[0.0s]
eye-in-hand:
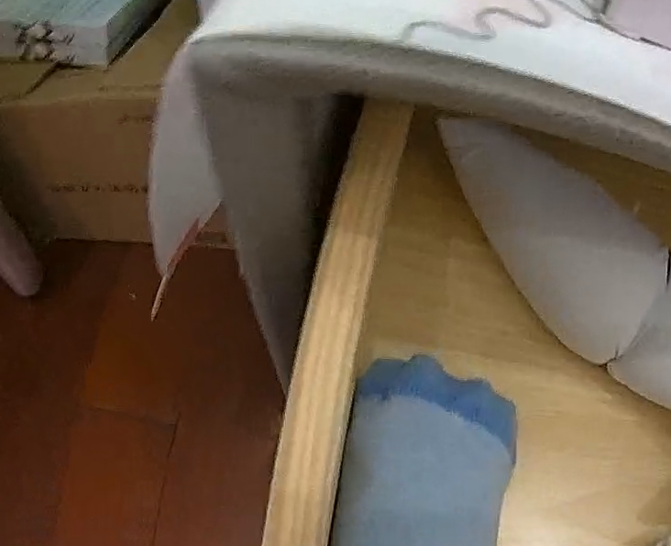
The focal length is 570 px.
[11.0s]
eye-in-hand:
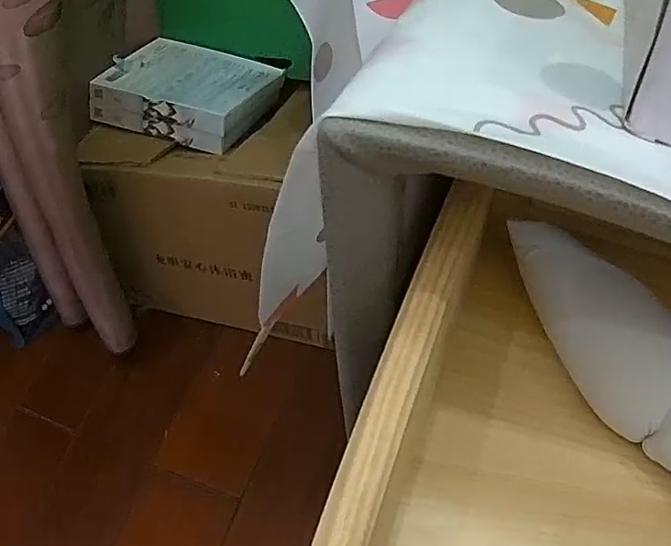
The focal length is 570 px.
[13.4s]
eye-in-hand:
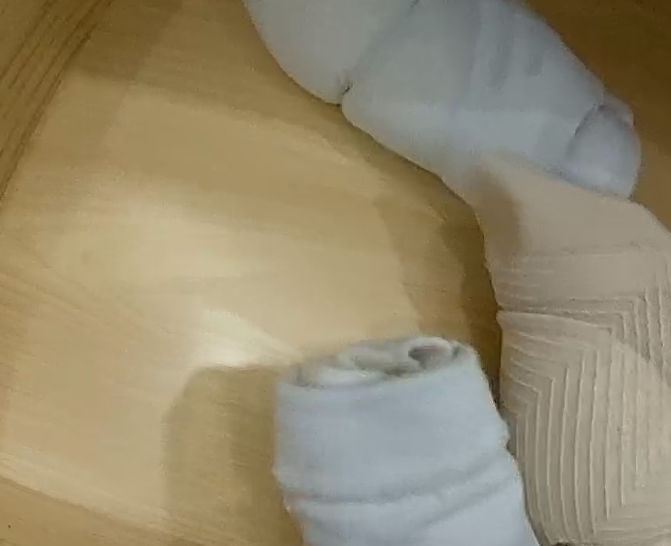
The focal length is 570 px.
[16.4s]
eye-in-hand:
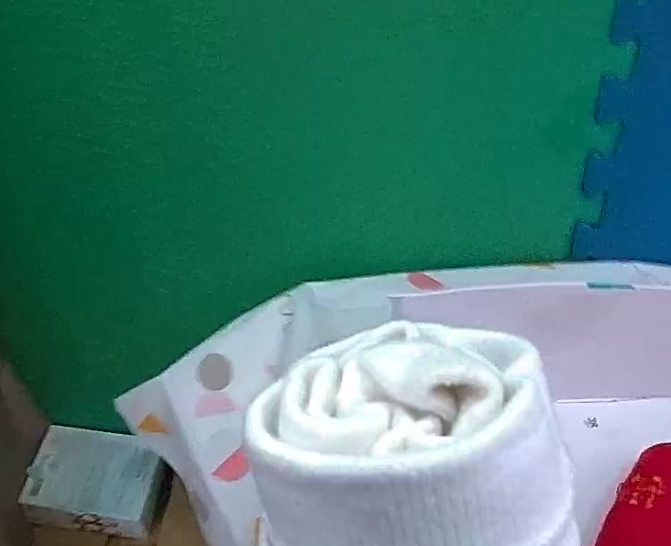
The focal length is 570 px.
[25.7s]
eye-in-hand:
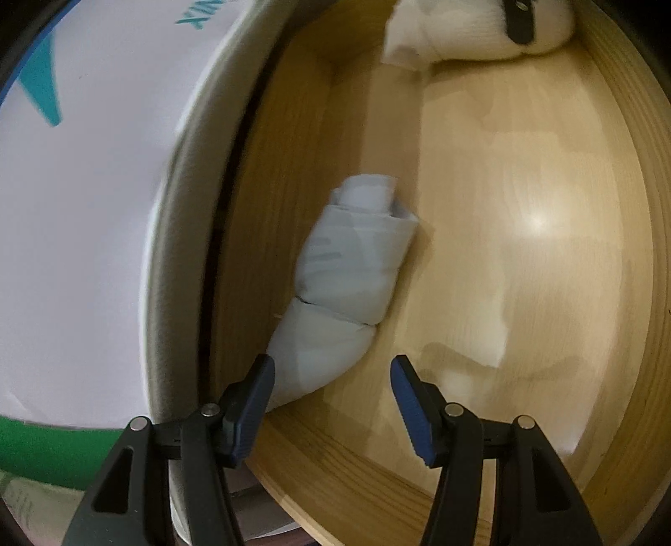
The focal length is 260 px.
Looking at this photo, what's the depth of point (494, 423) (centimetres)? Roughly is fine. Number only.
7
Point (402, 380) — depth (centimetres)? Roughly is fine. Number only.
10
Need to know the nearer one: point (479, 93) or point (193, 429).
point (193, 429)
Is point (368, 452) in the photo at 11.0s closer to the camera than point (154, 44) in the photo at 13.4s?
Yes.
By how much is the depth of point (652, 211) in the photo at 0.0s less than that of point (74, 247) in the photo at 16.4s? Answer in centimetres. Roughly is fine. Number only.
28
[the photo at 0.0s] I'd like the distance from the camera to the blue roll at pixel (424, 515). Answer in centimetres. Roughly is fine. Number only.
15
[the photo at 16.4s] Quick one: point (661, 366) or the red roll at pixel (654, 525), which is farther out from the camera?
point (661, 366)
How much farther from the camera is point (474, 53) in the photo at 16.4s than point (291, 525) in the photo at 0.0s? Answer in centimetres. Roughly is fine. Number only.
28
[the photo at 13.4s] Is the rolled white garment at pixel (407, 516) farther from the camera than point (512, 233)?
No.
